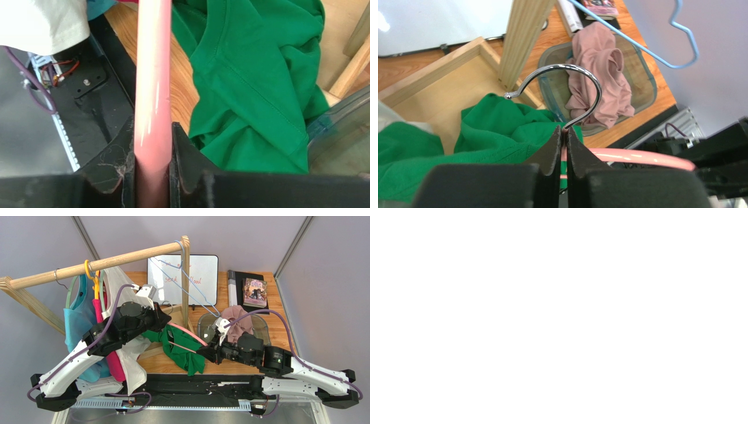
Measured from the camera, pixel (236, 141) is twelve inches away.
The Euclidean distance from pixel (102, 76) to pixel (294, 62) measures twelve inches.
From the lens, pixel (102, 76) is about twenty inches away.
Seen from the camera, pixel (54, 93) lies at a depth of twenty inches.
A straight line from pixel (8, 95) to pixel (120, 80) would be nine inches long.
The camera depth at pixel (8, 95) is twenty-one inches.
From the viewpoint of this photo, pixel (46, 109) is twenty inches away.
From the lens, pixel (294, 62) is about fourteen inches away.
